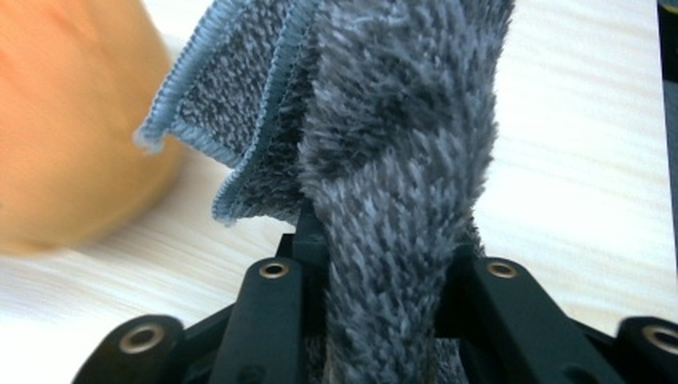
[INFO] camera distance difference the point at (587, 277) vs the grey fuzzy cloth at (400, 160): 4.6 inches
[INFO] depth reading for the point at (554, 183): 8.3 inches
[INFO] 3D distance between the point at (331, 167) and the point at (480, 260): 1.5 inches
